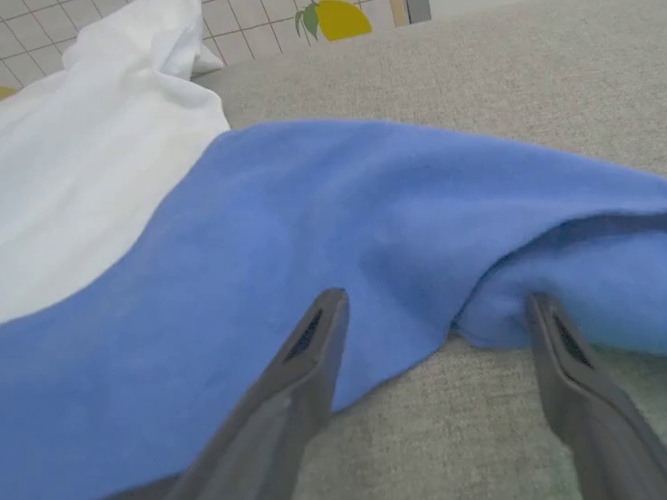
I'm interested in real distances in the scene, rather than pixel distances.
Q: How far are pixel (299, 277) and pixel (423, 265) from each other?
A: Straight line: 38 mm.
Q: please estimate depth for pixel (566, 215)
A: Estimated at 97 mm.
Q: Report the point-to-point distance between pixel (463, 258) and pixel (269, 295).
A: About 57 mm apart.
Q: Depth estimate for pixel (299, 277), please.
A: Approximately 132 mm.
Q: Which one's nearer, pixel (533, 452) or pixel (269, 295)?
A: Pixel (533, 452) is closer to the camera.
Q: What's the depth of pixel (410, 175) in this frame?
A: It's 132 mm away.
